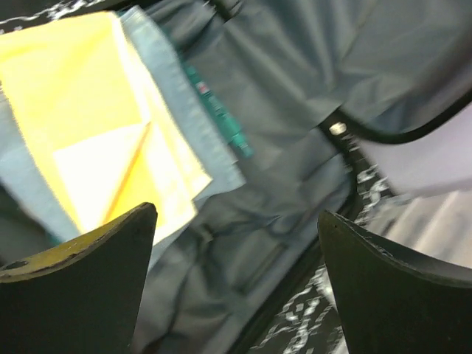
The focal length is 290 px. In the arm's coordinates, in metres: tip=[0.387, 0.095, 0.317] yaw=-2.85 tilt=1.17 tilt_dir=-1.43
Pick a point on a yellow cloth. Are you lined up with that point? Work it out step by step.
Yellow cloth: pixel (82, 110)
Spot straight below the gripper: (171, 244)
Gap right in the image ≈ -0.108 m
Gap up in the image ≈ 0.123 m
Image right, in the arm's axes = (cos(yaw), sin(yaw)) = (cos(-2.85), sin(-2.85)) = (-0.958, -0.287)
Image up, in the arm's axes = (-sin(yaw), cos(yaw)) = (0.287, -0.958)
Move = gap right · image right + gap up · image up = -0.108 · (-0.958, -0.287) + 0.123 · (0.287, -0.958) = (0.139, -0.087) m
New position = tip + move = (0.387, 0.095) + (0.139, -0.087) = (0.526, 0.008) m
Distance to move = √(0.139² + (-0.087)²) = 0.164 m
Lined up (within 0.02 m)? 0.164 ≥ 0.02, so no
